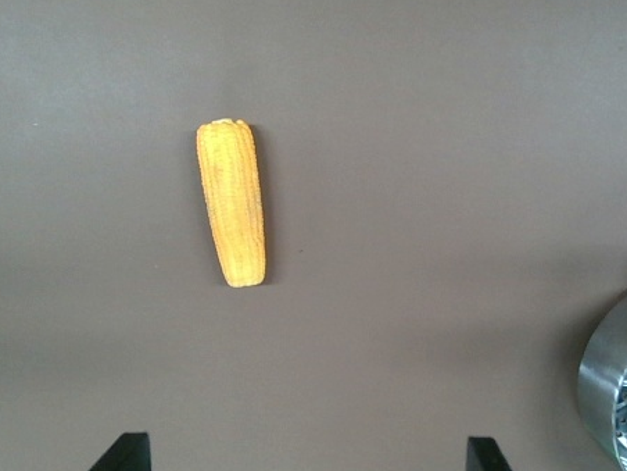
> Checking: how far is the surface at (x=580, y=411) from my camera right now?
~546mm
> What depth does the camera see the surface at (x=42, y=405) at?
~577mm
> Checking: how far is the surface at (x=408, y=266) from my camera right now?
~537mm
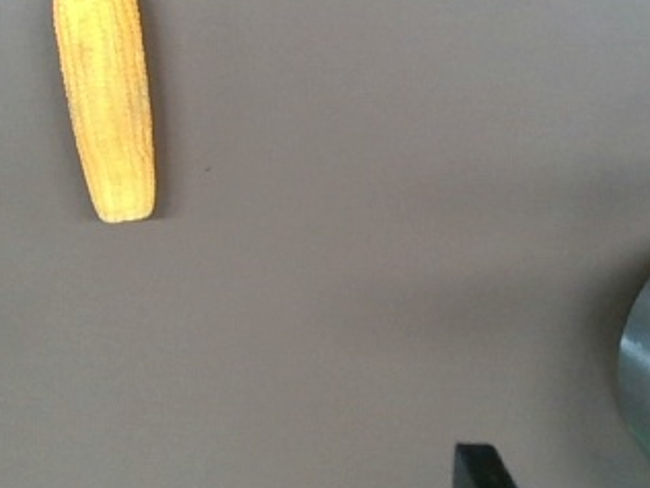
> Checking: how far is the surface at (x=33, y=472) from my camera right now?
~584mm
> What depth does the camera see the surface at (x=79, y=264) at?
~543mm
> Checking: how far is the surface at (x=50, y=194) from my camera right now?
~528mm
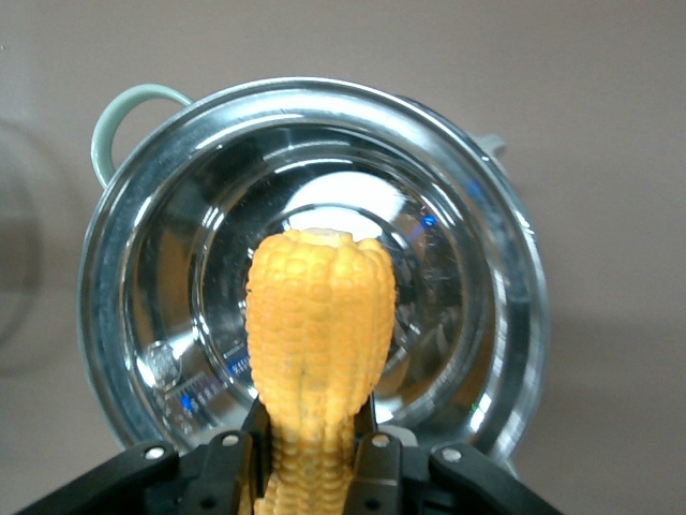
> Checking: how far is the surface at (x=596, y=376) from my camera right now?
~308mm
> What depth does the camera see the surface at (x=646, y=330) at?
~300mm
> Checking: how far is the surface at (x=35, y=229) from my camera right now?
~382mm
